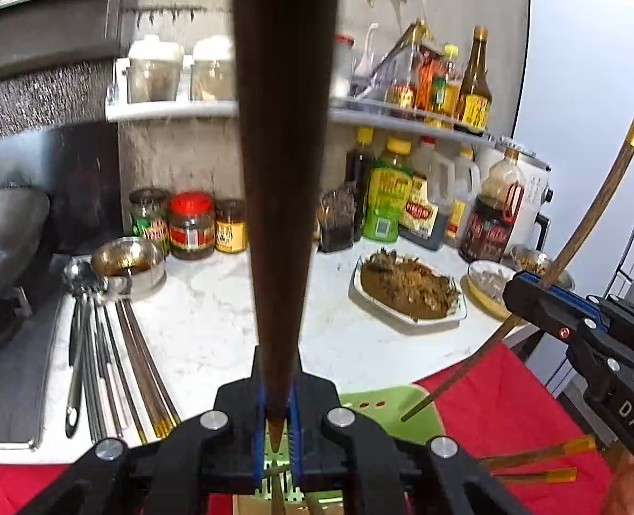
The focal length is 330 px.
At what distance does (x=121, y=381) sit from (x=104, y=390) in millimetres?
26

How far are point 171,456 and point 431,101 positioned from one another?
735 millimetres

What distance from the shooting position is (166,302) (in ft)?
1.55

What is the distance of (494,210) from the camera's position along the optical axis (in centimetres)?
69.1

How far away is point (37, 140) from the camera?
0.39 meters

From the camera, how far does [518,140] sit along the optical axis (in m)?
0.89

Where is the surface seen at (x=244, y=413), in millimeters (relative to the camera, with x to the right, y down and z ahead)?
(-19, 42, 80)

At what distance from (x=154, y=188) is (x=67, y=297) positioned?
248 mm

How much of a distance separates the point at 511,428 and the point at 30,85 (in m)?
0.90

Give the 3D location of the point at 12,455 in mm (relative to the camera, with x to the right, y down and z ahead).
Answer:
(-310, 207, 185)

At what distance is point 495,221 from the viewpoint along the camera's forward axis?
27.30 inches

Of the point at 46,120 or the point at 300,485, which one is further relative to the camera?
the point at 46,120

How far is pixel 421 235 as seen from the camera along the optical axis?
78.1 centimetres

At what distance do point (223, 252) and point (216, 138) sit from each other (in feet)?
0.72

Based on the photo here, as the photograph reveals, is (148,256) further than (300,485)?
Yes

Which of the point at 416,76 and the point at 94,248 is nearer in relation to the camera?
the point at 94,248

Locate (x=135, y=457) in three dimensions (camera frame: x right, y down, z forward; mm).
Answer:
(-42, 48, 59)

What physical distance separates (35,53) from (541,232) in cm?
118.4

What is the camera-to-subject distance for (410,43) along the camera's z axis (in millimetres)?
540

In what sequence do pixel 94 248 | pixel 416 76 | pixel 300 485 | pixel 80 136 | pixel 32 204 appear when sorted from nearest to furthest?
pixel 300 485
pixel 32 204
pixel 80 136
pixel 94 248
pixel 416 76

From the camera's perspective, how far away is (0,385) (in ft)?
0.80

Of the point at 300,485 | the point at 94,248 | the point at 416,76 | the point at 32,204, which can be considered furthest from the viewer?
the point at 416,76

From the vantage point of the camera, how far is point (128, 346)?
14.79 inches
